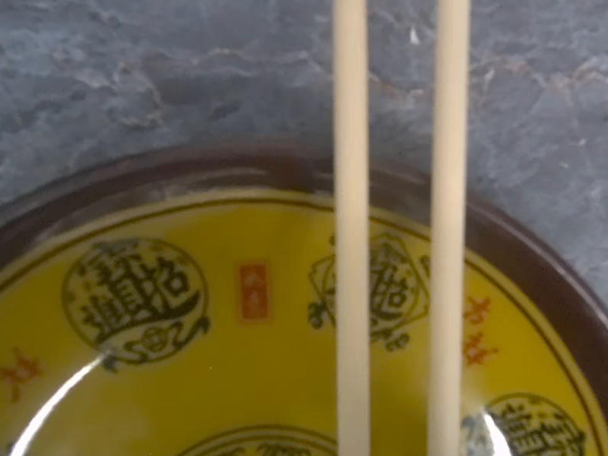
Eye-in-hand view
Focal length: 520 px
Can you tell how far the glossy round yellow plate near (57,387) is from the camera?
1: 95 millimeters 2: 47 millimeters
1
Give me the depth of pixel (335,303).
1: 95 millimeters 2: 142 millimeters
1
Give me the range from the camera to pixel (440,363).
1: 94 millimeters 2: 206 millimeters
1
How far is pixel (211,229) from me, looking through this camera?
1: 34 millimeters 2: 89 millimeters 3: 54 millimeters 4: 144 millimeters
2
